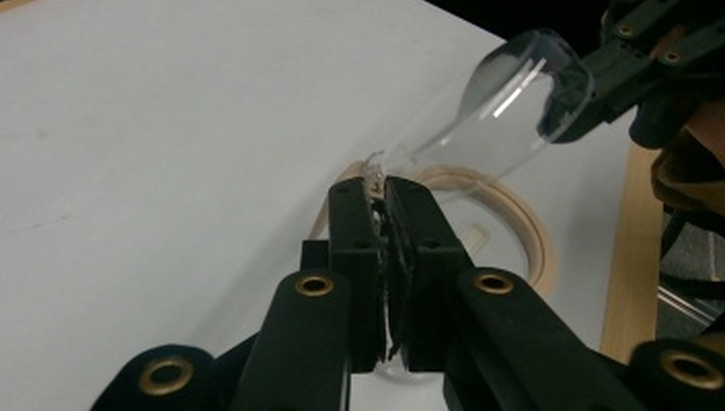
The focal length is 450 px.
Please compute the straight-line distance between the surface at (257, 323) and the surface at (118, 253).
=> Best guess: 8.8 centimetres.
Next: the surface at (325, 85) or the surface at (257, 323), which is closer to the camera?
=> That's the surface at (257, 323).
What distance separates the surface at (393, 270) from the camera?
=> 9.1 centimetres.
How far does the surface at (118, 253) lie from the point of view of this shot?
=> It's roughly 24.4 centimetres from the lens.
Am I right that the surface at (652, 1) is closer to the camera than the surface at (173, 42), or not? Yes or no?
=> yes
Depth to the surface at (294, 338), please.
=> I'd say 6.2 centimetres.
